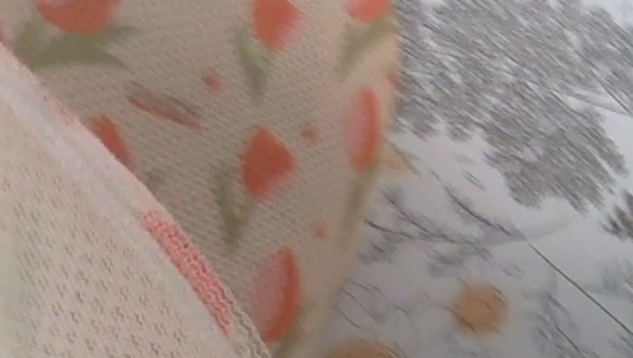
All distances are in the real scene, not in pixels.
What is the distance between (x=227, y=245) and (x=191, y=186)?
2.3 centimetres

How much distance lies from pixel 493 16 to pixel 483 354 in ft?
0.490

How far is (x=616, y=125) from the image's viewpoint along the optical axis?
29.7cm

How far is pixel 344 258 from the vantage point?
0.251 m

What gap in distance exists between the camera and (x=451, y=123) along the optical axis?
0.286m

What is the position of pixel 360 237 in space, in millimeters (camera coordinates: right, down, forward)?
(16, 22, 258)

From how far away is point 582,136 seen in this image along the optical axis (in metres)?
0.293

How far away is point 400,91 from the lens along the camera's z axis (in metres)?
0.289

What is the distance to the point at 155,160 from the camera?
0.685 ft

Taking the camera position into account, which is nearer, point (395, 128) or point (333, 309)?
point (333, 309)

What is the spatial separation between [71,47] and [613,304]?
215 millimetres

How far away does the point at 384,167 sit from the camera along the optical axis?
27.4cm

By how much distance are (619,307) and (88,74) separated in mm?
210

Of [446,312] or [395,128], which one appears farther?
[395,128]

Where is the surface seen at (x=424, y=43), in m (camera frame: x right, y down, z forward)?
(0.045, -0.056, 0.301)

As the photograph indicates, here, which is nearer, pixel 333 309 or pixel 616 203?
pixel 333 309

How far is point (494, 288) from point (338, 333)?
0.063m

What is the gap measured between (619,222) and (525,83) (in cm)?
7.0

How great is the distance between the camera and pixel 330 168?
9.83 inches

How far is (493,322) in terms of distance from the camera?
253 mm

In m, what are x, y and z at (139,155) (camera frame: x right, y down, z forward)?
(-0.053, -0.007, 0.207)
